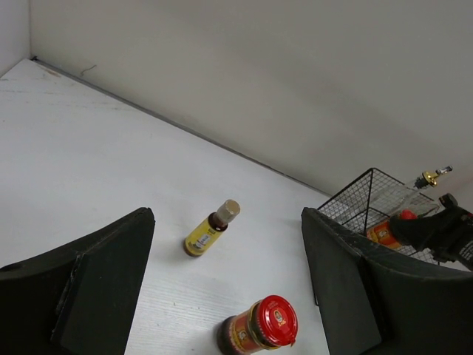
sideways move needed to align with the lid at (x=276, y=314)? 5.8 cm to the right.
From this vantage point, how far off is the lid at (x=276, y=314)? 39.3 cm.
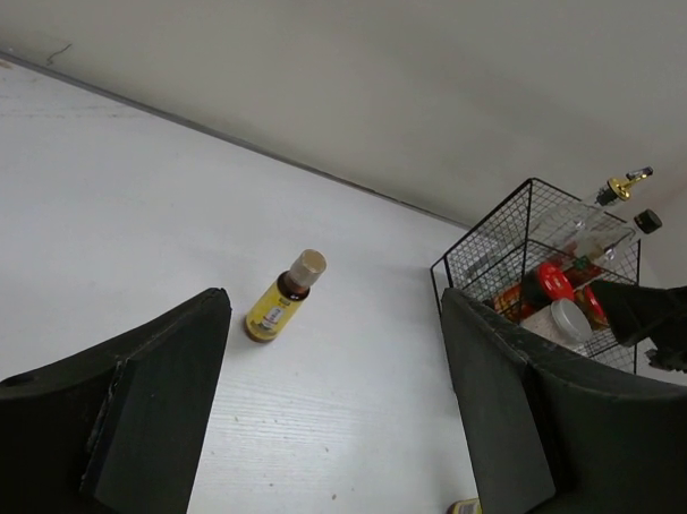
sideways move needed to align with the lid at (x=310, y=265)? 3.4 cm to the left.
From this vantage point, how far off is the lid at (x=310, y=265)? 42.8 cm.
